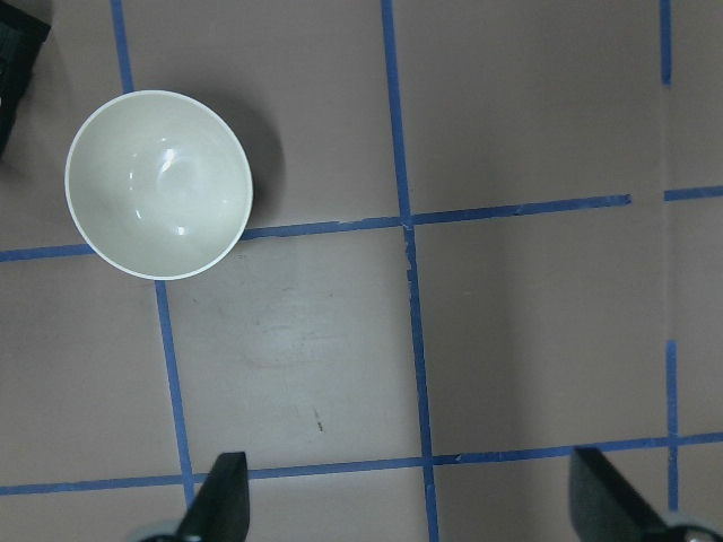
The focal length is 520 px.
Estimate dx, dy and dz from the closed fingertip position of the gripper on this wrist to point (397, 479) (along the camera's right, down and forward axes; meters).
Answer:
(0.020, 0.149, 0.364)

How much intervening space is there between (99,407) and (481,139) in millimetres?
451

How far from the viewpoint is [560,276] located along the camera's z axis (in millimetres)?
495

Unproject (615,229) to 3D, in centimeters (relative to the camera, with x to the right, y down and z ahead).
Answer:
(23.4, -4.0, 48.8)

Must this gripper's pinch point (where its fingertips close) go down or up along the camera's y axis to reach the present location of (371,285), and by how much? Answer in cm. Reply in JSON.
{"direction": "up", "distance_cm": 4.6}

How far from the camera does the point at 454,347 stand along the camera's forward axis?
506 millimetres

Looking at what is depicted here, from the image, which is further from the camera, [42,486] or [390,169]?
[42,486]

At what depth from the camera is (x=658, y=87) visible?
1.546ft

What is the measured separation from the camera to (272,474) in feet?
1.72

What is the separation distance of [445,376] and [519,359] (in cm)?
7.3

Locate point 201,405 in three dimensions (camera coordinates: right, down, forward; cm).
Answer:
(-16.1, 13.1, 51.8)

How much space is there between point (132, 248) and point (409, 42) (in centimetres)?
31.2

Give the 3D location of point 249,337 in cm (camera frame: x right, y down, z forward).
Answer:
(-11.2, 6.2, 50.9)

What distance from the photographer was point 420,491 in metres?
0.53

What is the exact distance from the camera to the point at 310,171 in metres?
0.49

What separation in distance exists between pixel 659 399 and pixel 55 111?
63.6cm

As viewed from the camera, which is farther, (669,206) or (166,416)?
(166,416)

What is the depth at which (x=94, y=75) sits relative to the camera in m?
0.48

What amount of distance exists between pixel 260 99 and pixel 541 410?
0.40 meters

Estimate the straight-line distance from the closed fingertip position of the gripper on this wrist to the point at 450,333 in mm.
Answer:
351

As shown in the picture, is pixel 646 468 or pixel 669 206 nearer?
pixel 669 206

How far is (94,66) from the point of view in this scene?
0.48 metres

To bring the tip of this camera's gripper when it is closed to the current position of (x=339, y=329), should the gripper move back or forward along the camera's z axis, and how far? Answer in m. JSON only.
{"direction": "forward", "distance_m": 0.345}

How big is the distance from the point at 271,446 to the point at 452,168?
1.058ft

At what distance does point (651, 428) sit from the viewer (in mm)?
513
